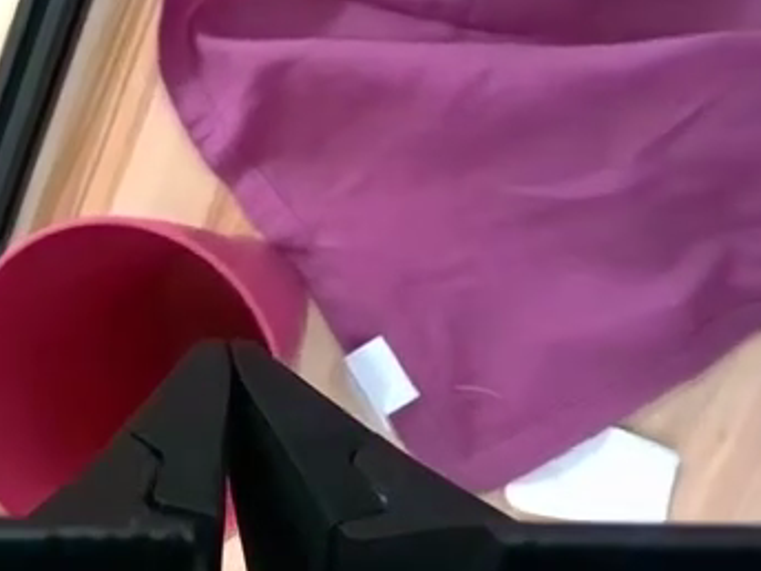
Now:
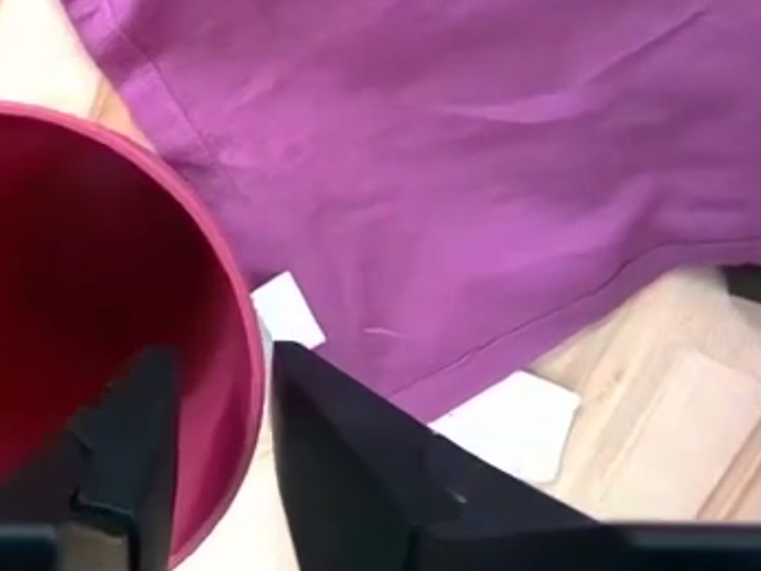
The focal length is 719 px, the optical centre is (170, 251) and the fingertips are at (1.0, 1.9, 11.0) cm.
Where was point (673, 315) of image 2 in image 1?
out of view
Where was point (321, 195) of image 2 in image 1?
[405, 269]
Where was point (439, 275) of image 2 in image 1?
[522, 336]
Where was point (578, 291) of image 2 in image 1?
[663, 347]
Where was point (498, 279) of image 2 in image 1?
[581, 338]
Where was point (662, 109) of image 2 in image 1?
[707, 179]
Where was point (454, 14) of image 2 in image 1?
[500, 114]
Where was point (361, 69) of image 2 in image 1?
[427, 162]
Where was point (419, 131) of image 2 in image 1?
[487, 210]
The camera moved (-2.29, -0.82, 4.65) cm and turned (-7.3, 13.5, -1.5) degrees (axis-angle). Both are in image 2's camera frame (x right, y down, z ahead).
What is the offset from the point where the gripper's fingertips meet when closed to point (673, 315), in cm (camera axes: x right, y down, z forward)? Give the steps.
In image 1: out of view, so can't triangulate
Depth ~ 21.9 cm
Right of the camera ~ 15.5 cm
Down from the camera ~ 2.0 cm
From the fingertips = (right, down, depth) - fingertips = (15.5, 2.0, 21.9) - (1.0, 1.9, 11.0) = (14.5, 0.1, 10.9) cm
Is that point where the fingertips would close? no
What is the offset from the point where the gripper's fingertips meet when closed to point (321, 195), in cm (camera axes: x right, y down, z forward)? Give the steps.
In image 1: (405, 269)
Lens distortion: small
Corrected for the turn = (405, 269) rotated by (7.3, -13.5, 1.5) degrees = (229, 182)
Shift in x = 229 - 321 = -92 px
Pixels from centre = 229 - 170 = 59 px
Depth = (focal length * move right - pixels from centre * move ahead) / shift = (719 * (-2.29) - 59 * 4.65) / (-92) = (-1646.51 - 274.35) / (-92) = -1920.86 / (-92) = 20.9 cm
Right of the camera = (x - centre x) * depth / focal length = (321 - 170) * 20.9 / 719 = 4.4 cm
Down from the camera = (y - centre y) * depth / focal length = (195 - 251) * 20.9 / 719 = -1.6 cm
From the fingertips = (right, down, depth) - fingertips = (4.4, -1.6, 20.9) - (1.0, 1.9, 11.0) = (3.4, -3.5, 9.9) cm
Is that point where the fingertips would close? no
